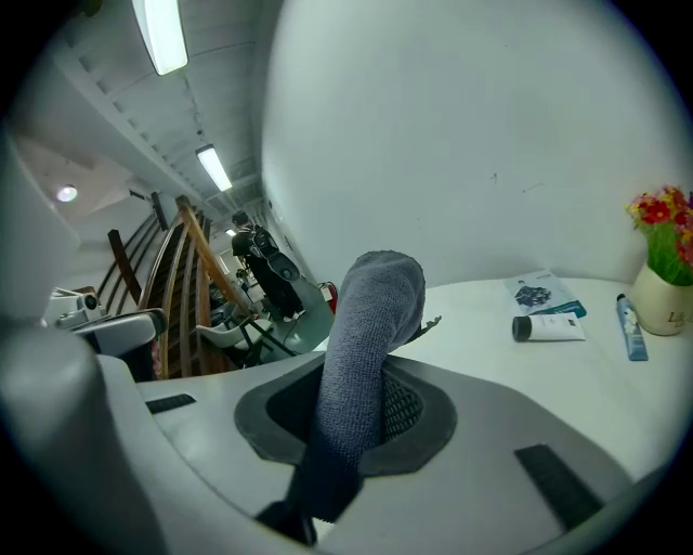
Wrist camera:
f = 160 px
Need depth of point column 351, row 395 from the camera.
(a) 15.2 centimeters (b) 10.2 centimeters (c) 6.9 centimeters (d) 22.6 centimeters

(c) 6.9 centimeters

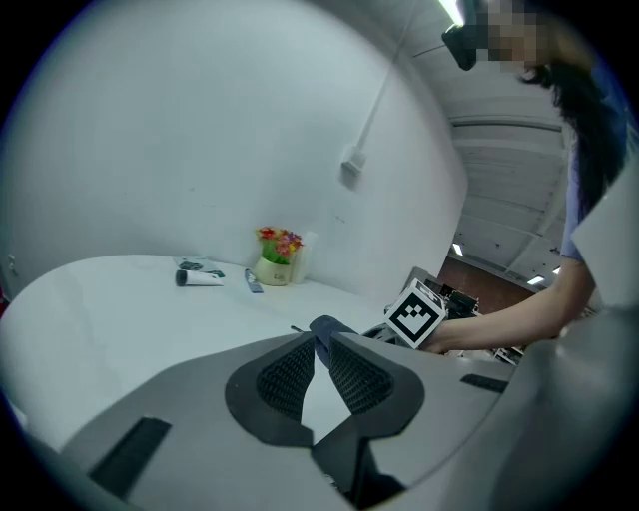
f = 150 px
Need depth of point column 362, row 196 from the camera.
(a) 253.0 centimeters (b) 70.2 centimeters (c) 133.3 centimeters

(b) 70.2 centimeters

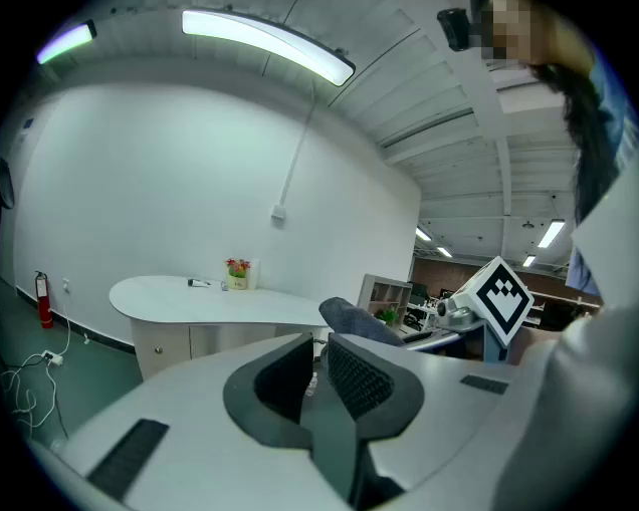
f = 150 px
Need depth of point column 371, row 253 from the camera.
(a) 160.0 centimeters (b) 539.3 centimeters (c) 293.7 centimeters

(a) 160.0 centimeters

